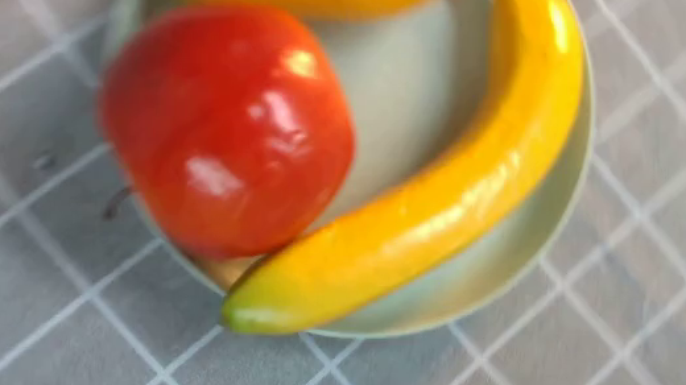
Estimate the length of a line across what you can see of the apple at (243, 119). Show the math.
Physical span ≈ 6.9 cm
Endpoints: (130, 179), (334, 72)
Apparent span = √((334 - 130)² + (179 - 72)²) = 230 px
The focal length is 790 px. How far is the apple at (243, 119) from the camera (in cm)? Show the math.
Distance = focal length · physical span / apparent span = 790 · 6.9 / 230 = 23.7 cm
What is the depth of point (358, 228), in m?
0.25
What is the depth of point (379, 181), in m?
0.30
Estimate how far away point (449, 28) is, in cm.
31.6
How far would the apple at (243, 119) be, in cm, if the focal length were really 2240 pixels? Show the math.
Distance = focal length · physical span / apparent span = 2240 · 6.9 / 230 = 67.2 cm
